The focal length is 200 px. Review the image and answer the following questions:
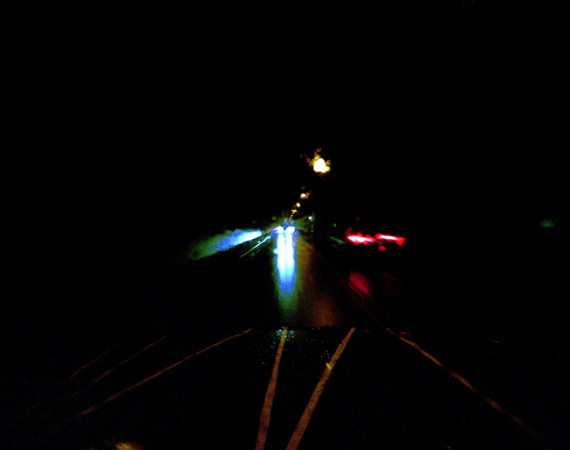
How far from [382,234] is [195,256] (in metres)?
6.79

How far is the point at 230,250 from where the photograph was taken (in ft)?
40.0

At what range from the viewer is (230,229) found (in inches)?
512

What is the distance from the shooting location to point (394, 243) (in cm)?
610

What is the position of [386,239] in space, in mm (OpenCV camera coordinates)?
(3079, 365, 6161)

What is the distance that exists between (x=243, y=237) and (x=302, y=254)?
707 centimetres

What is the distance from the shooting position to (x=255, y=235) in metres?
22.4

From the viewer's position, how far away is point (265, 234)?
104 feet

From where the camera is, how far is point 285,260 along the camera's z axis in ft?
31.2

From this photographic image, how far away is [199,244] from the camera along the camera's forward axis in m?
8.19

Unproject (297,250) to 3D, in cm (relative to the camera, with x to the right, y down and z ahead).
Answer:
(74, 150, 1280)

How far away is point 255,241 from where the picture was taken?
18.5 metres

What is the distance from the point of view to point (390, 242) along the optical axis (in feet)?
20.3

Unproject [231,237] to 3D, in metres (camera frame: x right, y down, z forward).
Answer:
(-3.55, 0.66, 13.02)

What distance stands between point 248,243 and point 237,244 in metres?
2.68
